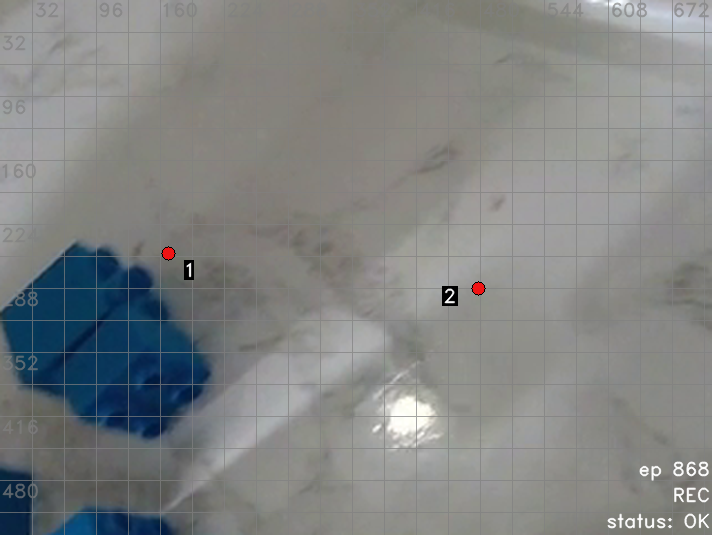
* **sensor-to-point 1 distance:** 12.2 inches
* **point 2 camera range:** 9.6 inches
